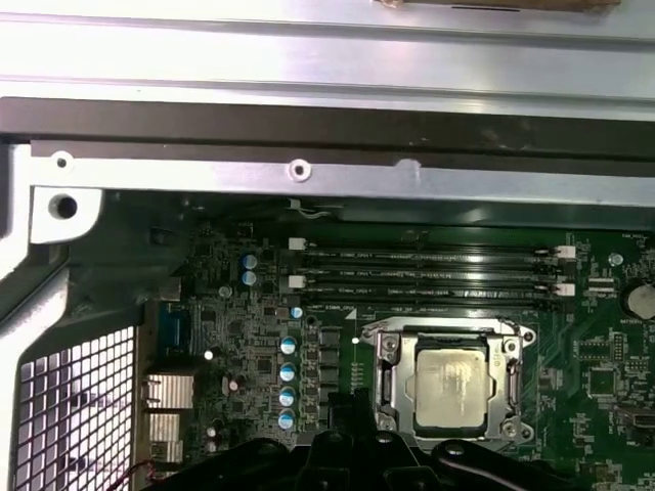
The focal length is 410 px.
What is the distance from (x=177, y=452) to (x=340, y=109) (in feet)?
0.674

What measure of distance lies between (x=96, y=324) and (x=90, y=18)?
0.210 m

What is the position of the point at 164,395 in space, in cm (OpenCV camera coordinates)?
(-8.0, 7.2, 20.1)

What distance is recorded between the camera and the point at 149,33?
25.7 centimetres

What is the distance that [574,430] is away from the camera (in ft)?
0.767

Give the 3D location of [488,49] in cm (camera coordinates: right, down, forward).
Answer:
(10.6, -13.0, 26.2)

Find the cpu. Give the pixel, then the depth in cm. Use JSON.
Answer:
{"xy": [450, 384], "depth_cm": 22.5}

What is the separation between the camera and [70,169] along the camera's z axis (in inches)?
3.34

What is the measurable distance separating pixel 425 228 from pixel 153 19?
215 mm

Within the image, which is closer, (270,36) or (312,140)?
(312,140)

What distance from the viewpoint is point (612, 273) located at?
0.778 ft

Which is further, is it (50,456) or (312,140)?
(50,456)

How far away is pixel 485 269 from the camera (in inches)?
9.19

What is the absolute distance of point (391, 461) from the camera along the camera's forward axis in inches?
3.90

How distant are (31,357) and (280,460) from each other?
82 mm

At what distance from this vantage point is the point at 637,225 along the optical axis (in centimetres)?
22.4

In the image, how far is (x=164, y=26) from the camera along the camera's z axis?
25.6 cm

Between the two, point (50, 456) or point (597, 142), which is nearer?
point (597, 142)

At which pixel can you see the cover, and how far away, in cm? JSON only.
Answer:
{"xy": [402, 380], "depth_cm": 22.5}
